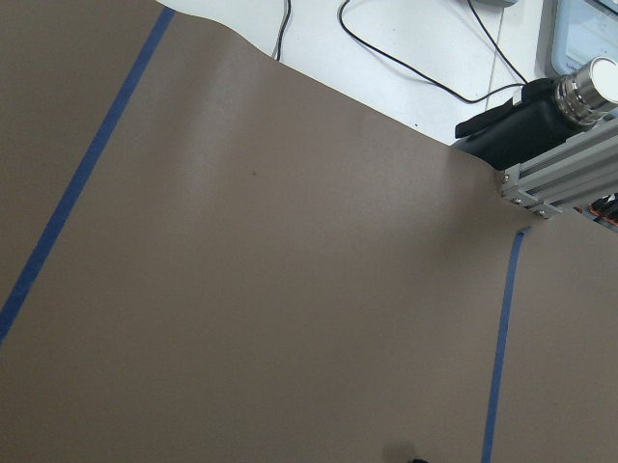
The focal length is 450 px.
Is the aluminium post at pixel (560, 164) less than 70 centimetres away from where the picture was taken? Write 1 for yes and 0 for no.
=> 1
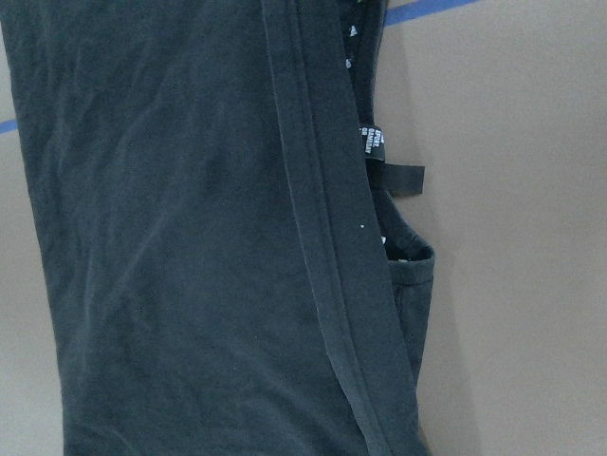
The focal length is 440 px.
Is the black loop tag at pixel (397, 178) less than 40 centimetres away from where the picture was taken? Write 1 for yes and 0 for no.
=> 1
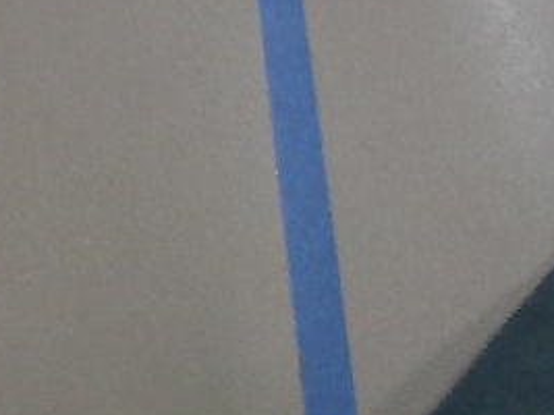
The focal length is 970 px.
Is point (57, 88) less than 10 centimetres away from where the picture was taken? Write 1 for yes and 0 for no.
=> 0
